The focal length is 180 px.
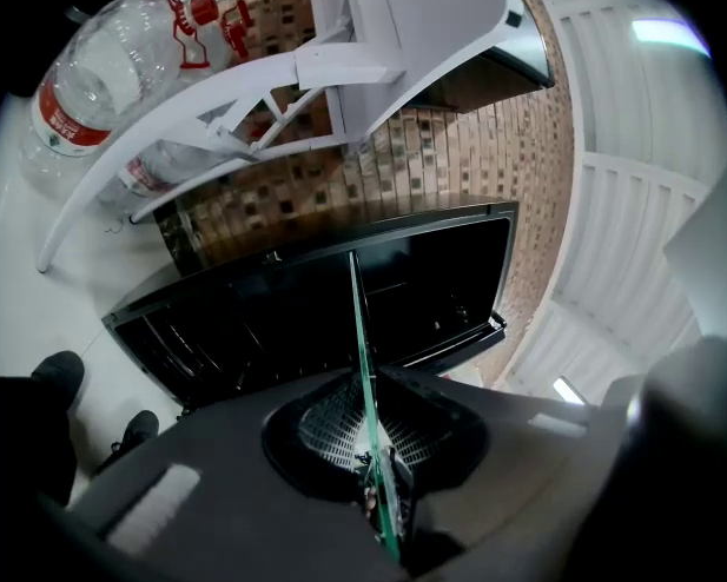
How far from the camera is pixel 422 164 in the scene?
21.47 inches

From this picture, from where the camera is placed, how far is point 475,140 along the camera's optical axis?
52.0cm

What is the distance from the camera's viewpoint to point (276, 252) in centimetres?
22.8

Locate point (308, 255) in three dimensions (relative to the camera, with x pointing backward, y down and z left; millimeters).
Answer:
(-239, -50, 78)

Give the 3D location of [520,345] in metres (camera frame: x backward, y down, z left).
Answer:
(-1.974, 0.799, -2.209)

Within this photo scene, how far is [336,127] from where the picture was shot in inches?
13.31

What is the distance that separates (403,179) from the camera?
563 mm

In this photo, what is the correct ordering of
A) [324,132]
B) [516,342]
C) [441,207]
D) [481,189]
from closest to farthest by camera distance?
[441,207] → [324,132] → [481,189] → [516,342]

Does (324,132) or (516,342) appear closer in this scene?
(324,132)

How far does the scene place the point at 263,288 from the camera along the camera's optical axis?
0.555 metres

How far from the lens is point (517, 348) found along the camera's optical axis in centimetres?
197.9

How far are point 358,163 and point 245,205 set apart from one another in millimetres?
391

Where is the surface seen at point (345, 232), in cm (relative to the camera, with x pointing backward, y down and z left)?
(-23.9, -8.1, 2.5)

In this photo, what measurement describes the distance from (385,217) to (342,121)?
1.059 feet

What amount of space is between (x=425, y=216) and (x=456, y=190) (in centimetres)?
55.6

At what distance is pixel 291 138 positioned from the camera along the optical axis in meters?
0.410

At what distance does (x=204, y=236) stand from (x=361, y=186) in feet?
1.853

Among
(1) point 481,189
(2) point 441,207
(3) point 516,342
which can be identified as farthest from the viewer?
(3) point 516,342

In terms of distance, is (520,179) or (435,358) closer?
(435,358)

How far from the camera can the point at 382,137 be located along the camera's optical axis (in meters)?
0.471

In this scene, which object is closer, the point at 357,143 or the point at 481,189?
the point at 357,143

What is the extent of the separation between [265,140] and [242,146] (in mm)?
60

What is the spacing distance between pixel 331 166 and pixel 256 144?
0.277m
